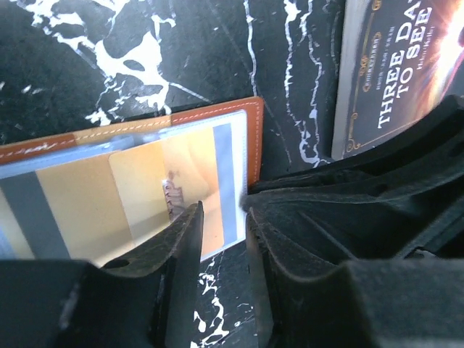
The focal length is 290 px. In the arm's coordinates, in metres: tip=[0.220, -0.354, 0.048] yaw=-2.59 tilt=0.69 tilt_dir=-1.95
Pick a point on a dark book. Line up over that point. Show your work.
Dark book: at (403, 46)
Where the gripper would land: (203, 194)
Offset right in the image ≈ 0.165 m
Offset up in the image ≈ 0.074 m
Image right, in the arm's axes = (cos(yaw), sin(yaw)) = (cos(-2.59), sin(-2.59)) = (-0.852, -0.524)
Image up, in the arm's axes = (-sin(yaw), cos(yaw)) = (0.524, -0.852)
Move = offset right · image right + offset up · image up = 0.165 · (-0.852, -0.524) + 0.074 · (0.524, -0.852) = (-0.102, -0.150) m
New position = tip + move = (0.220, -0.354) + (-0.102, -0.150) = (0.118, -0.504) m
Distance to move = √((-0.102)² + (-0.150)²) = 0.181 m
Lined up to begin with (within 0.02 m)? 0.181 ≥ 0.02, so no
